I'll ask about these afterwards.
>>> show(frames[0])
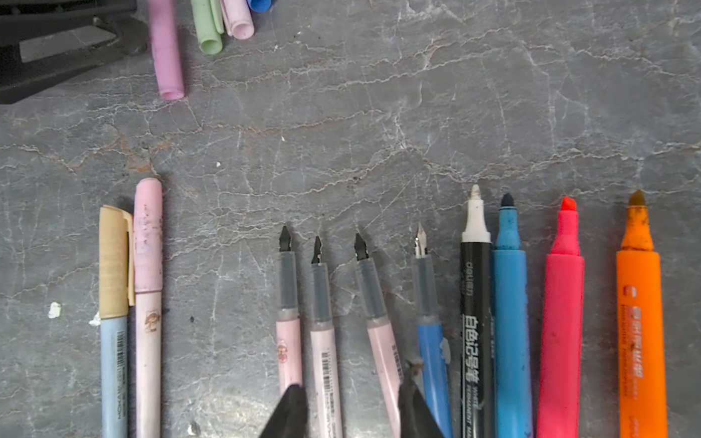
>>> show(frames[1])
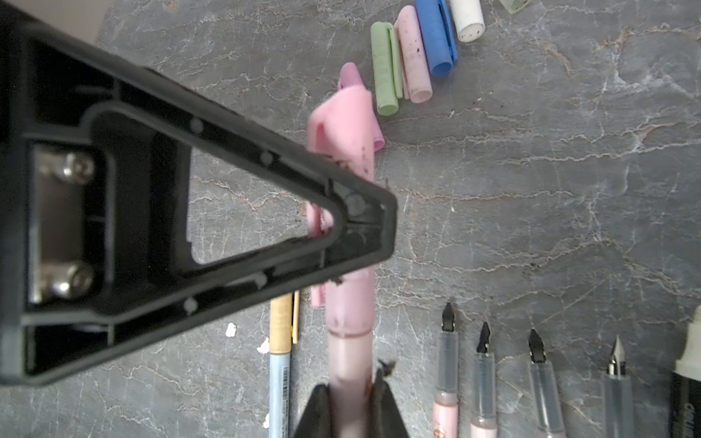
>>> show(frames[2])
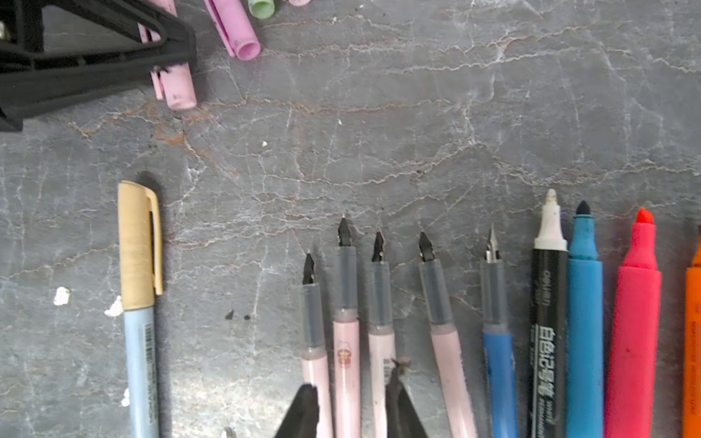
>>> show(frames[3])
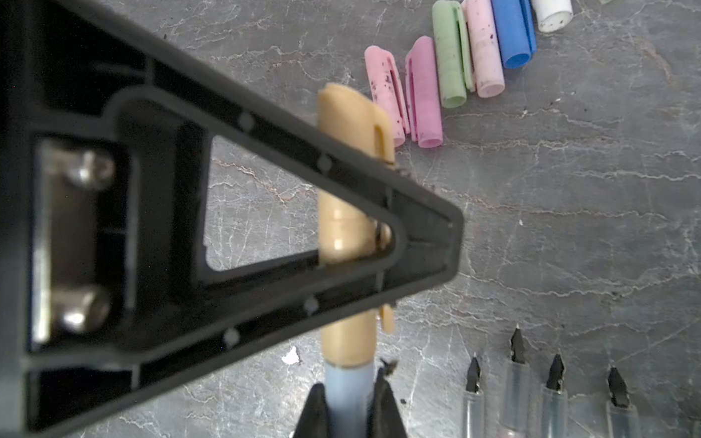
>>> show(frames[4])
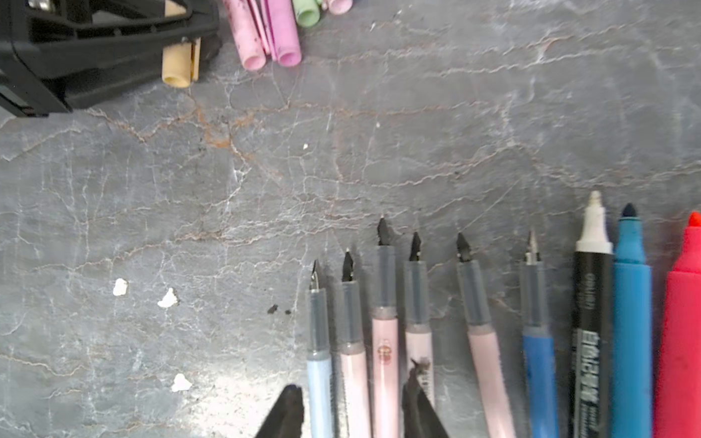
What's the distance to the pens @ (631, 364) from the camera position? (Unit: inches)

5.6

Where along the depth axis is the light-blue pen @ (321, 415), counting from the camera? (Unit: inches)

6.2

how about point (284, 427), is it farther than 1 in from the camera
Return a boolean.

true

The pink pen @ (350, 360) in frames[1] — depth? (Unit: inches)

3.4

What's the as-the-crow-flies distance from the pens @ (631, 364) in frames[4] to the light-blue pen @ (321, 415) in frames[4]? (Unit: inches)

5.2

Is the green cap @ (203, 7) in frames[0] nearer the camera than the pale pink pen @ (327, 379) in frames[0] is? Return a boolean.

false

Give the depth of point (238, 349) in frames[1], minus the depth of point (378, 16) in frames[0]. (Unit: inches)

1.3

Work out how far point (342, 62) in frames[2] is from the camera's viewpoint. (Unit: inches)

7.0

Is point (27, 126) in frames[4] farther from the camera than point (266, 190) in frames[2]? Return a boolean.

true

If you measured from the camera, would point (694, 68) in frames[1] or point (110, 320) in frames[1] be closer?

point (110, 320) in frames[1]

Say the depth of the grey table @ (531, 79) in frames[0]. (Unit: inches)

7.0

